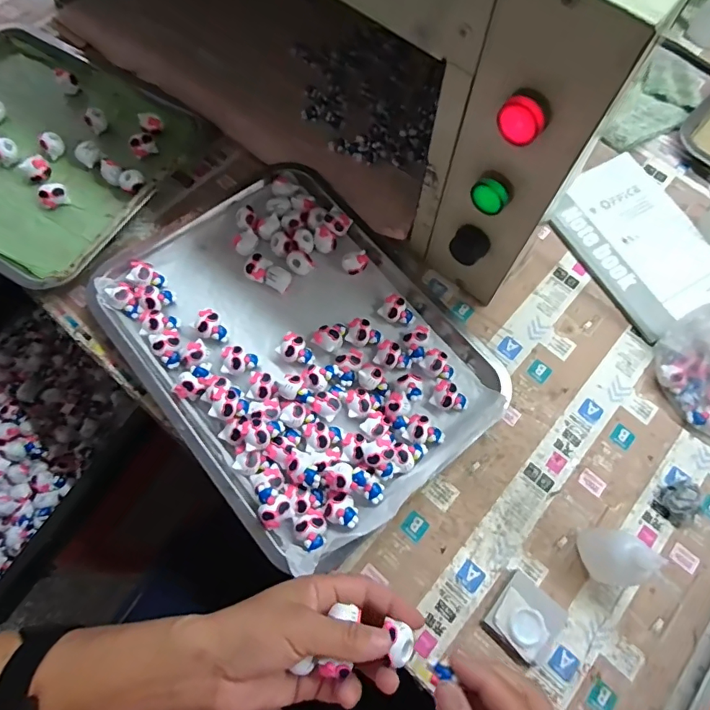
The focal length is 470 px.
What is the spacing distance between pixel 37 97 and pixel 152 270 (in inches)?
11.67

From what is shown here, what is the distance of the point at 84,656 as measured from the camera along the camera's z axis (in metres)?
0.292

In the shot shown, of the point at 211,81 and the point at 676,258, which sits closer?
the point at 676,258

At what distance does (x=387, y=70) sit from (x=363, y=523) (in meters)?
0.498

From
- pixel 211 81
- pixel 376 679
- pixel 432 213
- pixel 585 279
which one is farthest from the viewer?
pixel 211 81

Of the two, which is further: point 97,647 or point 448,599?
point 448,599

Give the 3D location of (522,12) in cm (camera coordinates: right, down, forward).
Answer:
(8.8, -17.9, 24.4)

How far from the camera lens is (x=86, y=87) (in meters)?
0.562

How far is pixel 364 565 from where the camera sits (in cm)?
38.3

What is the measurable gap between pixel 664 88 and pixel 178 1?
23.98 inches

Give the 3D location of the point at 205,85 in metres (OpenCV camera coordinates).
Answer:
(-0.170, -0.309, 0.551)

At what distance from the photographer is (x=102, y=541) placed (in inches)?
26.11

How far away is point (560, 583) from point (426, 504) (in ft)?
0.421

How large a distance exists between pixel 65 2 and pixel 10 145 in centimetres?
25.1

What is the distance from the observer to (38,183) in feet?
1.676

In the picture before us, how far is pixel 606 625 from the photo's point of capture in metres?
0.369

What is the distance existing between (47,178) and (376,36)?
0.408 metres

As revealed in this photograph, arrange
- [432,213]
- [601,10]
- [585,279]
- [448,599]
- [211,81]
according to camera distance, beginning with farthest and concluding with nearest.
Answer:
1. [211,81]
2. [585,279]
3. [432,213]
4. [448,599]
5. [601,10]

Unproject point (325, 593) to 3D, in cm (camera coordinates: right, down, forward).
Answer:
(-2.0, 16.5, 32.1)

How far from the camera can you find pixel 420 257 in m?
0.488

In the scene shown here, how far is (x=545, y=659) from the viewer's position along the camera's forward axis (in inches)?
14.15

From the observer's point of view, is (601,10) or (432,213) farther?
(432,213)

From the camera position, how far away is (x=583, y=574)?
38.2cm
